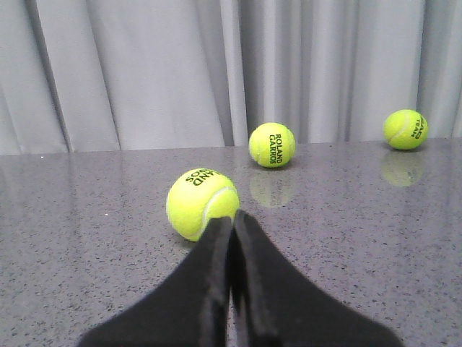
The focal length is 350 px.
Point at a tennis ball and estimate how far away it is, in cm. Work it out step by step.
Location: (203, 195)
Edge pixels: (169, 220), (232, 181)
Size in pixels = sqrt((232 - 169)^2 + (220 - 181)^2) = 74 px
True size: about 6.7 cm
Distance from the camera = focal length * true size / size in pixels = 350 * 6.7 / 74 = 31.7 cm
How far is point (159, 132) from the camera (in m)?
0.667
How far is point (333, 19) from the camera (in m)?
0.604
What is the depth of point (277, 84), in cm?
64.2
